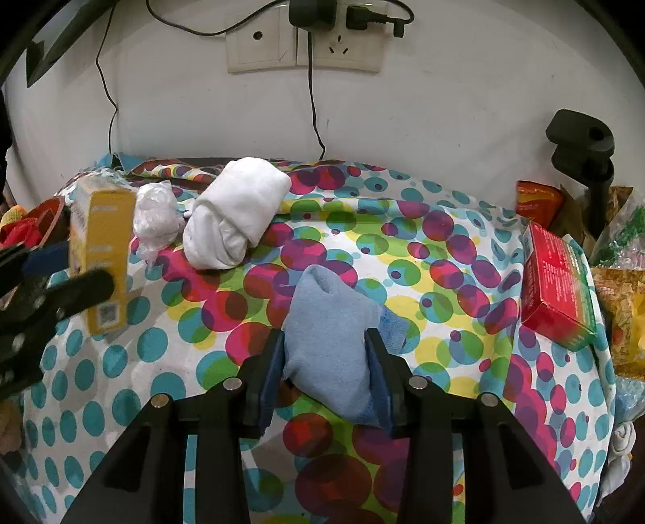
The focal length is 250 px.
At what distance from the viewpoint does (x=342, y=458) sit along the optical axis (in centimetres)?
9.4

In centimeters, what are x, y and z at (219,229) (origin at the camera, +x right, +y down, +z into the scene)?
(-6.5, -2.8, 14.7)

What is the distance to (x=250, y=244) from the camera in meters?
0.164

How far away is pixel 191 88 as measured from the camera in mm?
223

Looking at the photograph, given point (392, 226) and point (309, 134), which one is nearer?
point (392, 226)

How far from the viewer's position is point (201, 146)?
29.1cm

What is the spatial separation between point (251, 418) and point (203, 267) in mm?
121

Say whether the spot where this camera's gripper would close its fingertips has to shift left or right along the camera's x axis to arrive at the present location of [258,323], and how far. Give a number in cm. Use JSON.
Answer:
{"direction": "left", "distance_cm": 3.8}

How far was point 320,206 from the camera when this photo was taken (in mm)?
193

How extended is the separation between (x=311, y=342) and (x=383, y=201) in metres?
0.133

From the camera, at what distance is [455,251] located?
7.27 inches

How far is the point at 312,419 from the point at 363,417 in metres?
0.027

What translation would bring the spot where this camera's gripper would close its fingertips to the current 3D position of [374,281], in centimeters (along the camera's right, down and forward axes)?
(3.4, -3.1, 3.5)

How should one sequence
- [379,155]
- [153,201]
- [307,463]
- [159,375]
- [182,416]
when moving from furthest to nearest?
[379,155], [153,201], [159,375], [307,463], [182,416]

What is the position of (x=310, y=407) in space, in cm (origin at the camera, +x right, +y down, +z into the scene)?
(-0.6, 6.7, 11.2)

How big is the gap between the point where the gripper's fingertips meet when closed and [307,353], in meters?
0.025

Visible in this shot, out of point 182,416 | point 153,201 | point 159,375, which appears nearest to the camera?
point 182,416

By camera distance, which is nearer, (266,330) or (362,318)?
(362,318)

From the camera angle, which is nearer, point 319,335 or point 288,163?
point 319,335

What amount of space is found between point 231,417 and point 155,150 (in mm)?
426

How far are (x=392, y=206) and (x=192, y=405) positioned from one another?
0.613 ft

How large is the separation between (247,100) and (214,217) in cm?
19.4

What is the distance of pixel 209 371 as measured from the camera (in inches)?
4.73

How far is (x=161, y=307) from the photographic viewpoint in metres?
0.144

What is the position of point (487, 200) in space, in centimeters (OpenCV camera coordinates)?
(20.6, -9.2, 24.8)

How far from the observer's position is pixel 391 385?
0.076 metres

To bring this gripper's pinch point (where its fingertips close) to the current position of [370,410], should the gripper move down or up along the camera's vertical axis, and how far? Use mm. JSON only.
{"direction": "down", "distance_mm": 22}
